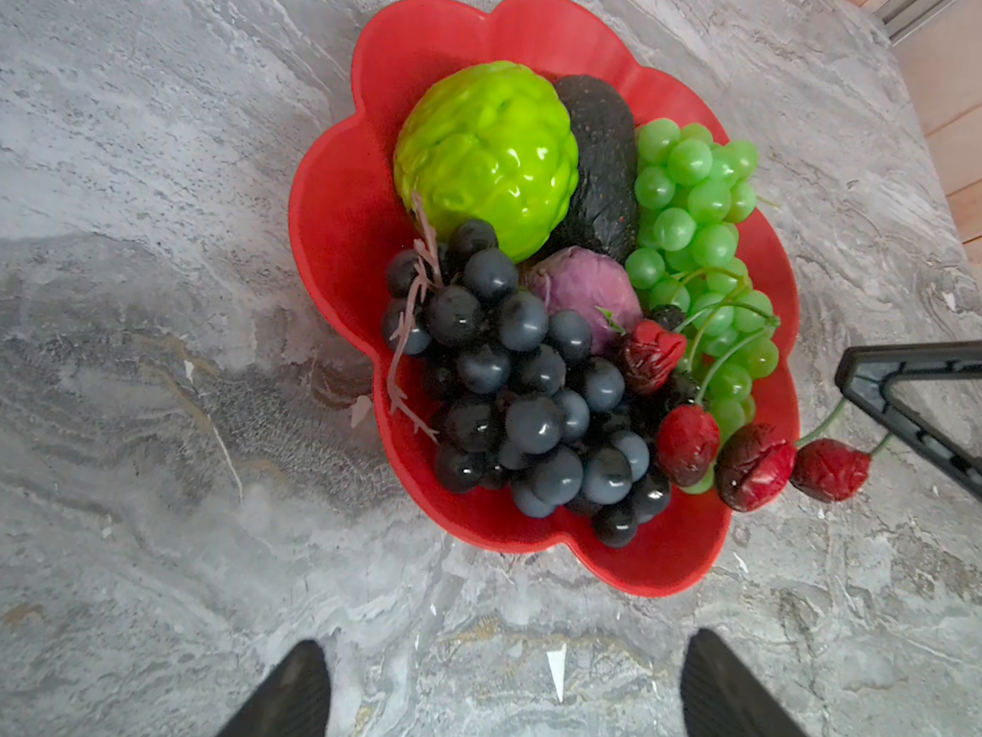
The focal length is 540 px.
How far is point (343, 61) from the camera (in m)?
0.257
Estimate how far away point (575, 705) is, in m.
0.228
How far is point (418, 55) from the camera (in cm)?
22.8
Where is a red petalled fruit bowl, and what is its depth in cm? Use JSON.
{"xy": [426, 36], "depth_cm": 22.8}
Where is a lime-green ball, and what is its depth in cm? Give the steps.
Location: (485, 156)
Opposite edges: (401, 128), (577, 180)
Size in pixels = √((577 − 401)² + (180 − 128)²) = 184 px
True size ≈ 7.1 cm
Distance from the camera = focal length × true size / size in pixels = 540 × 7.1 / 184 = 20.8 cm
